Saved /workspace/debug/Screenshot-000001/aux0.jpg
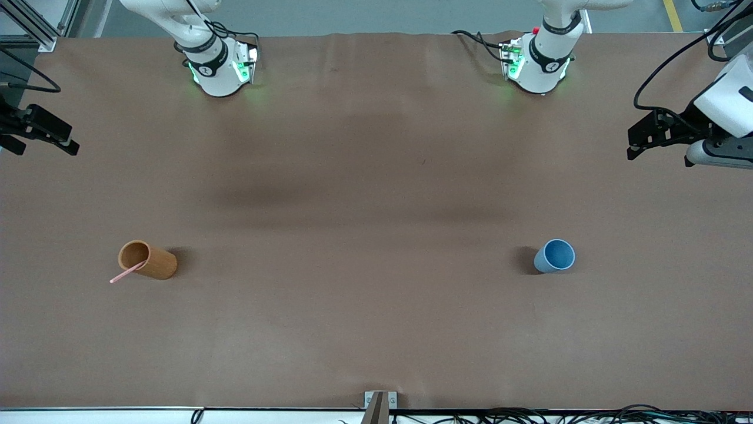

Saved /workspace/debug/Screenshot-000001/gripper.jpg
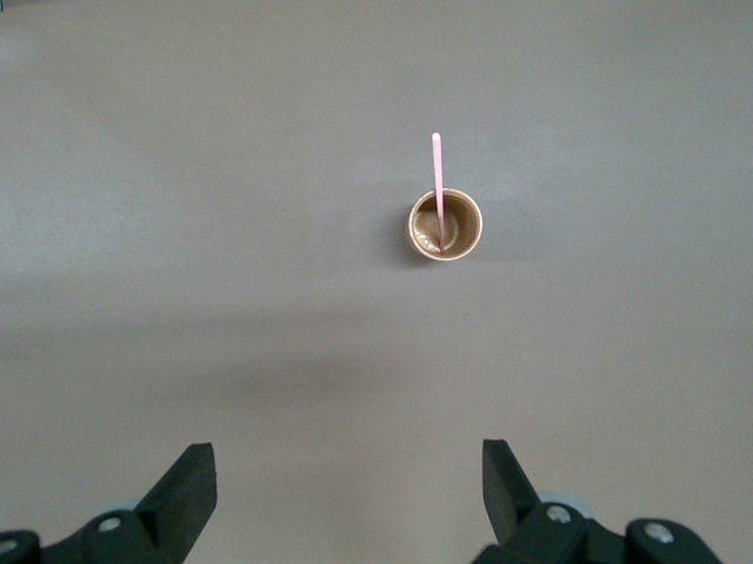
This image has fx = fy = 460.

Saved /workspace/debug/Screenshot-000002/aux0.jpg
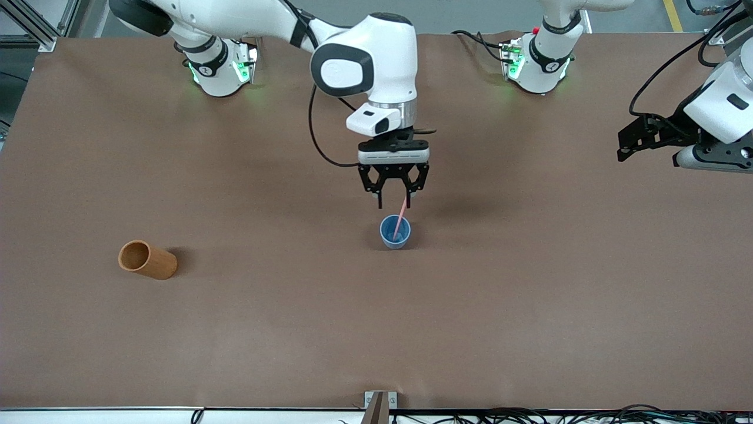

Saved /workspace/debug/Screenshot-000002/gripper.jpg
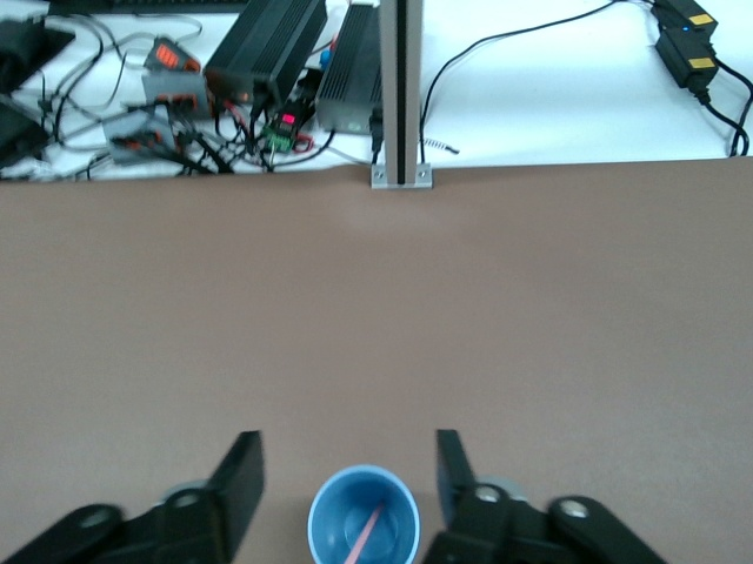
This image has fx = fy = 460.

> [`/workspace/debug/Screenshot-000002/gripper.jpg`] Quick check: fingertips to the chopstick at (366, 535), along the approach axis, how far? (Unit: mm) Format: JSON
{"estimate_mm": 185}
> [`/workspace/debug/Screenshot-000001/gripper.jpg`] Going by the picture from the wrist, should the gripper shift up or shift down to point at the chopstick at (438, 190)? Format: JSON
{"estimate": "up"}
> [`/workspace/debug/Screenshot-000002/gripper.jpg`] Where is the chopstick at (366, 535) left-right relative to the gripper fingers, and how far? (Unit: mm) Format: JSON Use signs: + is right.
{"right_mm": 2}
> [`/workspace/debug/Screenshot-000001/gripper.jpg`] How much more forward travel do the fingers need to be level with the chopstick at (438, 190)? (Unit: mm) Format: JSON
{"estimate_mm": 360}
